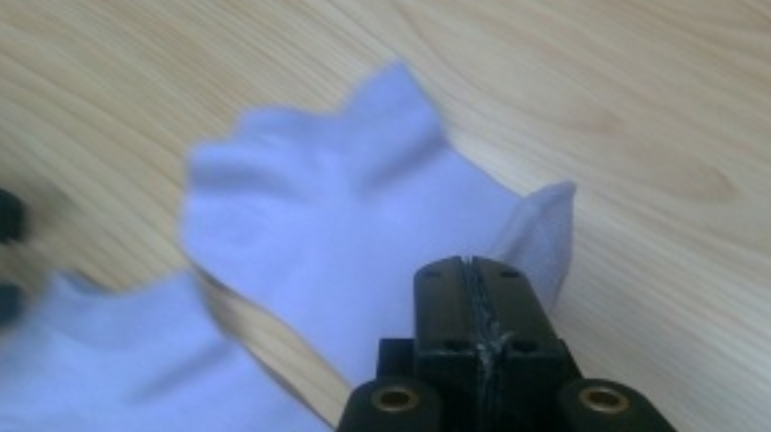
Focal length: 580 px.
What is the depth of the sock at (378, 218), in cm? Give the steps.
Real size: about 8.4 cm
Endpoints: (294, 328), (444, 134)
Apparent size = sqrt((444 - 294)^2 + (328 - 134)^2) = 245 px
Depth = focal length * real size / apparent size = 580 * 8.4 / 245 = 19.9 cm
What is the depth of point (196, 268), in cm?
20.2
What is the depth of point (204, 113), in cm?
22.1
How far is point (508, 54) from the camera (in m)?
0.21
